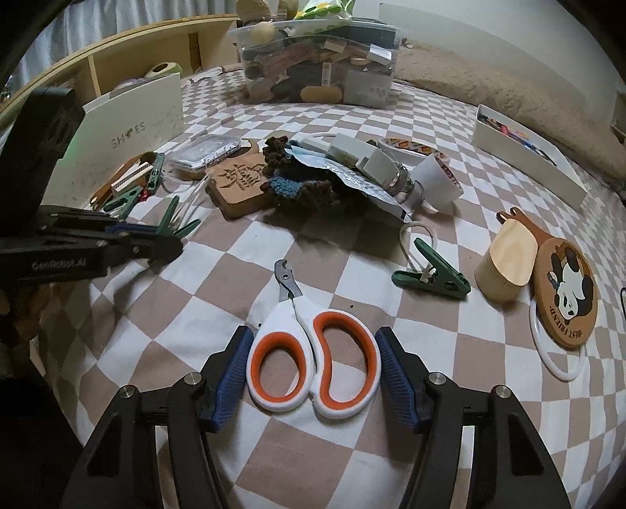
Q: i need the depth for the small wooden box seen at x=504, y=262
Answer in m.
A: The small wooden box seen at x=504, y=262 sits about 0.13 m away.
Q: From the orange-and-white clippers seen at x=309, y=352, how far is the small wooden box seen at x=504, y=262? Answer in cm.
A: 14 cm or so.
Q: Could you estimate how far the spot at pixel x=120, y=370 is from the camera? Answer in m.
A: Its depth is about 0.10 m.
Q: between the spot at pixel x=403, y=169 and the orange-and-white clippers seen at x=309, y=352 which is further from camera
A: the spot at pixel x=403, y=169
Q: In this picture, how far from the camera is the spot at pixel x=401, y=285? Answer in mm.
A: I'd estimate 143 mm.
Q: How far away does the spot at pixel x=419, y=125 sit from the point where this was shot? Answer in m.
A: It's about 0.35 m away.
